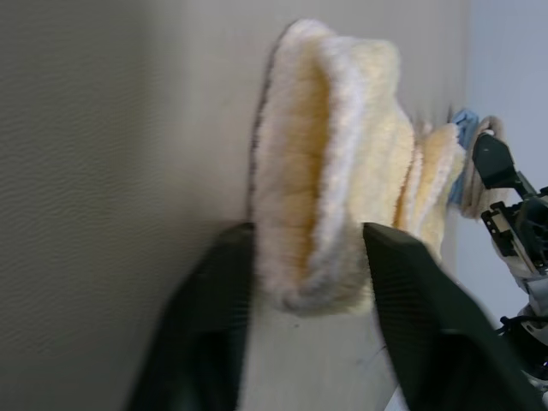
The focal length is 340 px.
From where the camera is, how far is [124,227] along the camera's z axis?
2.80 inches

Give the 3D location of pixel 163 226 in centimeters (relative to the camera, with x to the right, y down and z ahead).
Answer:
(-2.6, 0.4, 7.8)

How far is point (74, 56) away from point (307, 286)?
0.238 feet

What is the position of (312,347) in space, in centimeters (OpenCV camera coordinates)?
(1.6, 5.9, 14.1)

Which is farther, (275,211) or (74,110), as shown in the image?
(275,211)

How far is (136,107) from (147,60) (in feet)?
0.04

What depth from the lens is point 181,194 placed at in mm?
82

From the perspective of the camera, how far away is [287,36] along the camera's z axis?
0.11 meters

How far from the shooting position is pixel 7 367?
0.188 feet

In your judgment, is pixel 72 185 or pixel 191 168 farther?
pixel 191 168

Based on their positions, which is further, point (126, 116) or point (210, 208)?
point (210, 208)

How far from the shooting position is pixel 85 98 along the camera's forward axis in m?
0.06

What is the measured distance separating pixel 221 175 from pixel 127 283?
0.120 feet

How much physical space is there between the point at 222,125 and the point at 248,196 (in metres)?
0.02

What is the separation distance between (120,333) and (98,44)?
0.06m

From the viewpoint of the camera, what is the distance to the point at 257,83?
99 millimetres

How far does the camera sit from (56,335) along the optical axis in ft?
0.21

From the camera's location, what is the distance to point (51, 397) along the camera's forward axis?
6.3 cm

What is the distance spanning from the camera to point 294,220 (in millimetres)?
96

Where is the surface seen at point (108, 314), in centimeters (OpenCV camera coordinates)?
(-3.5, 2.2, 7.0)

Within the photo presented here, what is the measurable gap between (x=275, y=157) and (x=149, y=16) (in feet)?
0.15
